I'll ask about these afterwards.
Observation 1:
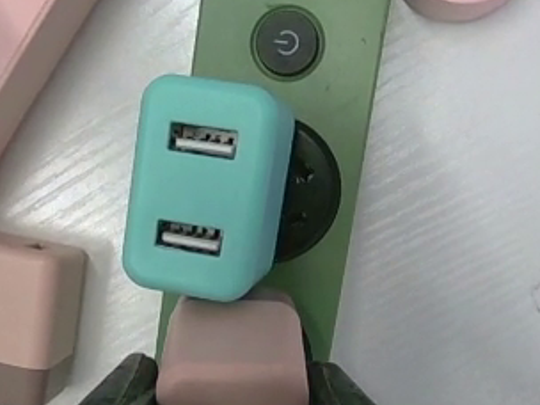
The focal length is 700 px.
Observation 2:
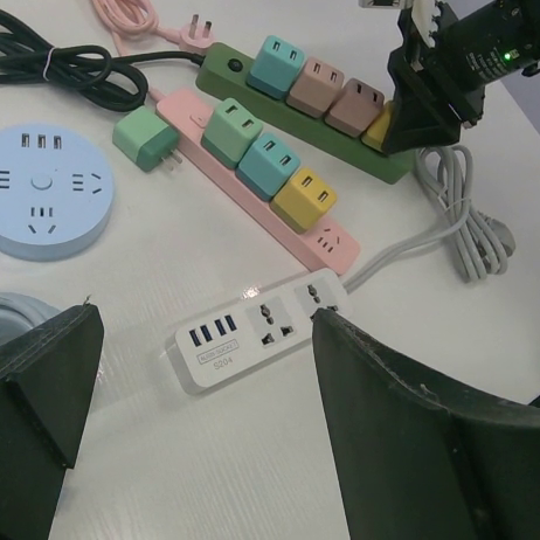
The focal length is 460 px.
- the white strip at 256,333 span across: 5 centimeters
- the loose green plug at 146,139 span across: 5 centimeters
